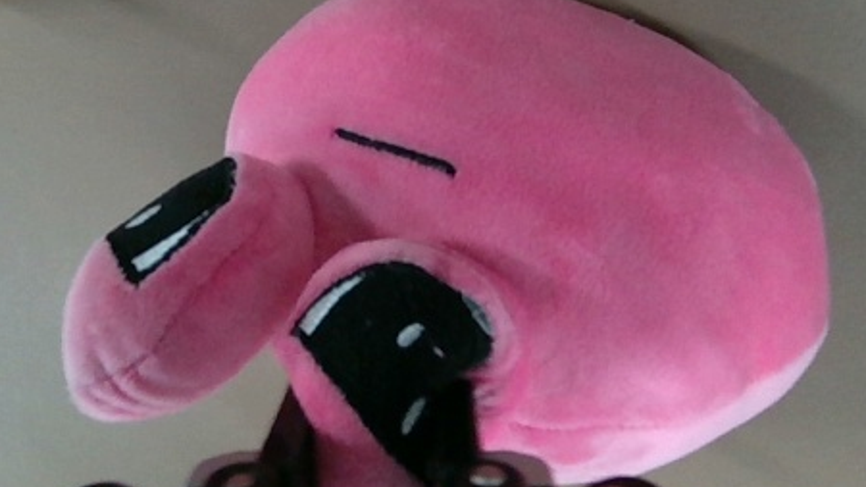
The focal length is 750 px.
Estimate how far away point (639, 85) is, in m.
0.19
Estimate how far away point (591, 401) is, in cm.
16.1
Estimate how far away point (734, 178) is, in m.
0.19
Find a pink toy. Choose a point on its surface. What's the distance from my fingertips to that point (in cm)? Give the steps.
Where the fingertips would meet: at (379, 416), depth ≈ 16.4 cm
Pink toy: at (485, 181), depth ≈ 16.2 cm
Ahead = object depth - fingertip depth = 16.2 - 16.4 = -0.2 cm
Right of the fingertips ≈ 2.3 cm
Down from the fingertips ≈ -5.2 cm
Straight-line distance = √(ahead² + right² + down²) = √((-0.2)² + 2.3² + (-5.2)²) = 5.7 cm
